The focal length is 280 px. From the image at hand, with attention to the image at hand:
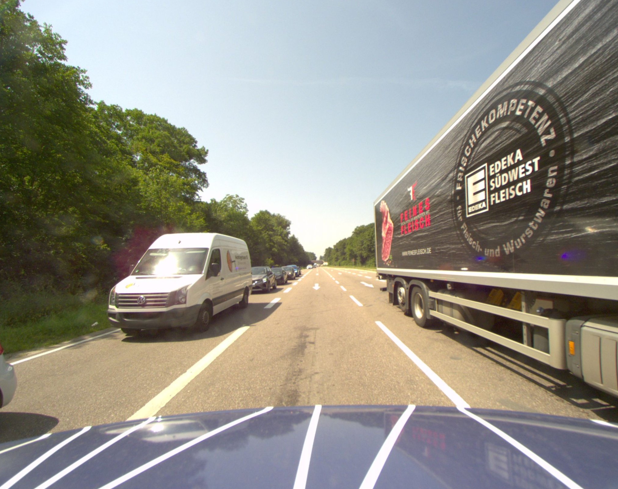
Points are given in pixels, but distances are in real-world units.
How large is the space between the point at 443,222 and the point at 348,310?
18.9ft

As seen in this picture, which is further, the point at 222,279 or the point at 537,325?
the point at 222,279

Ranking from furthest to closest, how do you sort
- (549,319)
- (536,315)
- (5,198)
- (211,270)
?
1. (5,198)
2. (211,270)
3. (536,315)
4. (549,319)

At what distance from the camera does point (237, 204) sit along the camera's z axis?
6993 centimetres

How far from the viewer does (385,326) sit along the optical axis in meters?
6.99

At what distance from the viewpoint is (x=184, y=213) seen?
2968 centimetres

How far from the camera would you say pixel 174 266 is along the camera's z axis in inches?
323

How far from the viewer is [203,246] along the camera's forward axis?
7602 mm

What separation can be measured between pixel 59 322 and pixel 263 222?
2378 inches

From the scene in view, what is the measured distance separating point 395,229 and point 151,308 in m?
6.22

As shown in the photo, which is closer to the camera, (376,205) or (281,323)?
(281,323)

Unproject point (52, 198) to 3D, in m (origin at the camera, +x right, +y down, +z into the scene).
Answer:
(-12.61, -2.23, 14.39)

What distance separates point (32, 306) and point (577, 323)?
1224 cm

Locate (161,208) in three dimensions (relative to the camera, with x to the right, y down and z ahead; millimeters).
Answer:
(-13574, -3213, 26473)

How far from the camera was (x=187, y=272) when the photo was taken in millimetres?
8042

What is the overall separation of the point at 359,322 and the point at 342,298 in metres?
5.37

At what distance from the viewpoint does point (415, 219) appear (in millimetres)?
6074

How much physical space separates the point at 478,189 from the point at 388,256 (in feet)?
15.8

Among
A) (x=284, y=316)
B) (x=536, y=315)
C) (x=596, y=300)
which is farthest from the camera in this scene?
(x=284, y=316)

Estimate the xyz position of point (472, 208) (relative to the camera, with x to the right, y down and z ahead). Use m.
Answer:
(2.28, -0.50, 3.80)

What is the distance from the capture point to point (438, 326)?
17.8 ft

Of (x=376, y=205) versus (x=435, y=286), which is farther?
(x=376, y=205)

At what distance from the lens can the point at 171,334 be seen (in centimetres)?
576
